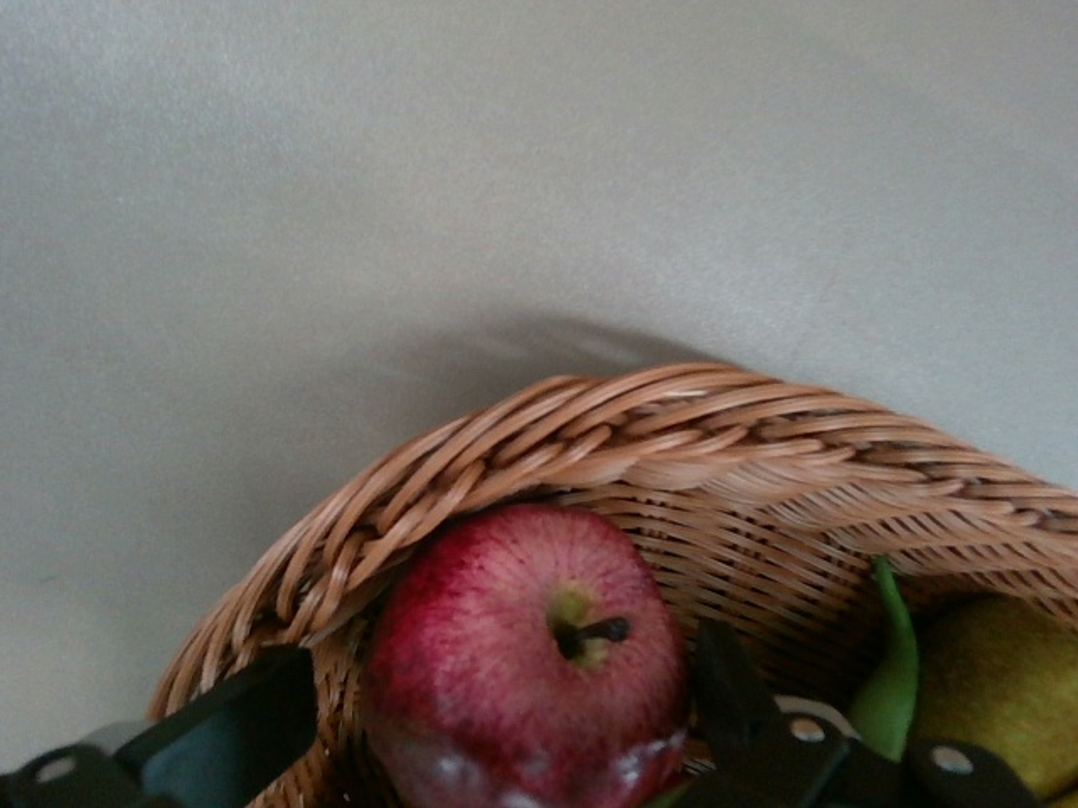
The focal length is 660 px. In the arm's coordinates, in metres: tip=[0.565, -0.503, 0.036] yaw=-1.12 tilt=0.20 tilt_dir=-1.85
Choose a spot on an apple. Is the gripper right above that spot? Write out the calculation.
Apple: pixel (524, 657)
Where the gripper would land: (503, 657)
Gap right in the picture ≈ 0.001 m
Gap up in the picture ≈ 0.024 m
Picture right, in the arm's axes = (cos(yaw), sin(yaw)) = (cos(-1.12), sin(-1.12)) = (0.436, -0.900)
Picture up, in the arm's axes = (-sin(yaw), cos(yaw)) = (0.900, 0.436)
Move = gap right × picture right + gap up × picture up = 0.001 × (0.436, -0.900) + 0.024 × (0.900, 0.436) = (0.022, 0.010) m
Target = tip + move = (0.565, -0.503) + (0.022, 0.010) = (0.587, -0.493) m
Length of the move = √(0.022² + 0.010²) = 0.024 m
Lined up (within 0.02 m)? 0.024 ≥ 0.02, so no
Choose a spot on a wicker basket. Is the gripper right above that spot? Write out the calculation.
Wicker basket: pixel (674, 430)
Where the gripper would land: (503, 657)
Gap right in the picture ≈ 0.035 m
Gap up in the picture ≈ 0.063 m
Picture right, in the arm's axes = (cos(yaw), sin(yaw)) = (cos(-1.12), sin(-1.12)) = (0.436, -0.900)
Picture up, in the arm's axes = (-sin(yaw), cos(yaw)) = (0.900, 0.436)
Move = gap right × picture right + gap up × picture up = 0.035 × (0.436, -0.900) + 0.063 × (0.900, 0.436) = (0.072, -0.004) m
Target = tip + move = (0.565, -0.503) + (0.072, -0.004) = (0.637, -0.507) m
Length of the move = √(0.072² + (-0.004)²) = 0.072 m
Lined up (within 0.02 m)? 0.072 ≥ 0.02, so no
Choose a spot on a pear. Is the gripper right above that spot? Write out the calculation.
Pear: pixel (1011, 675)
Where the gripper would land: (503, 657)
Gap right in the picture ≈ 0.128 m
Gap up in the picture ≈ -0.008 m
Picture right, in the arm's axes = (cos(yaw), sin(yaw)) = (cos(-1.12), sin(-1.12)) = (0.436, -0.900)
Picture up, in the arm's axes = (-sin(yaw), cos(yaw)) = (0.900, 0.436)
Move = gap right × picture right + gap up × picture up = 0.128 × (0.436, -0.900) + (-0.008) × (0.900, 0.436) = (0.049, -0.119) m
Target = tip + move = (0.565, -0.503) + (0.049, -0.119) = (0.614, -0.622) m
Length of the move = √(0.049² + (-0.119)²) = 0.129 m
Lined up (within 0.02 m)? 0.129 ≥ 0.02, so no
